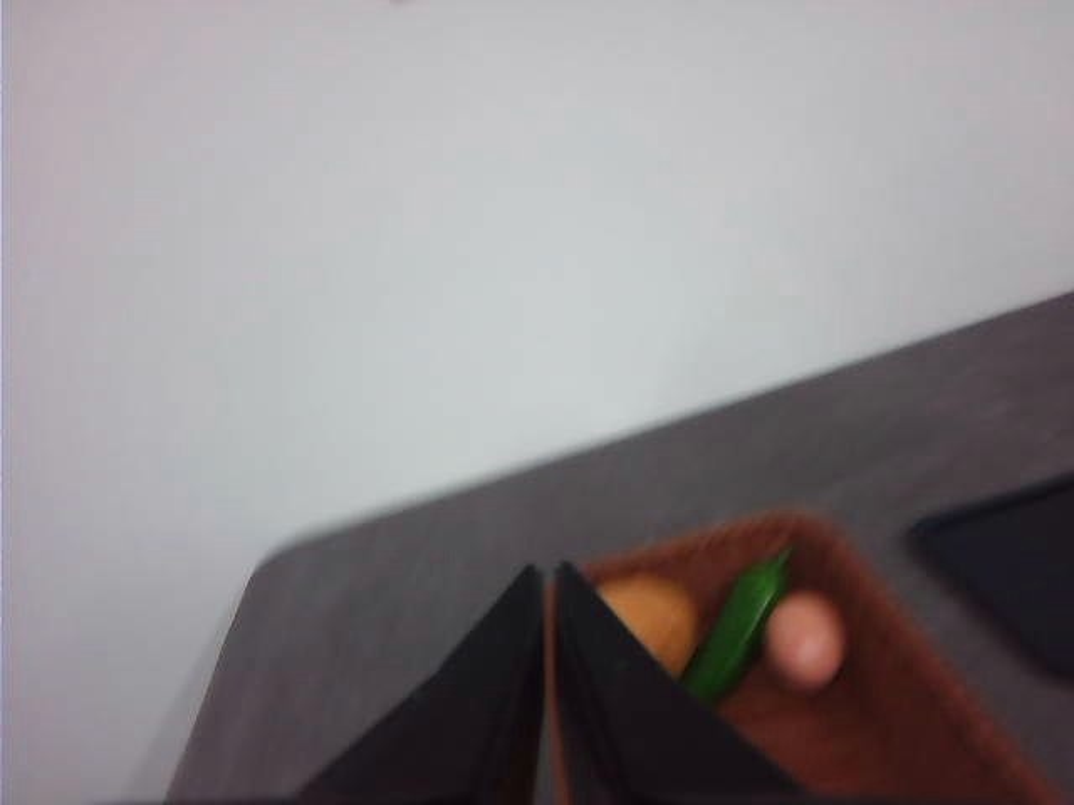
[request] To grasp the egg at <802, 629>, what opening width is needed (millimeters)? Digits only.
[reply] 44
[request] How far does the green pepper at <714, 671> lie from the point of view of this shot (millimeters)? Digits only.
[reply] 440
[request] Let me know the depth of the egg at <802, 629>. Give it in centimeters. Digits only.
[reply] 43.1
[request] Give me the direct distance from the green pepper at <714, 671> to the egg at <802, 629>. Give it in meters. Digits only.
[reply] 0.056
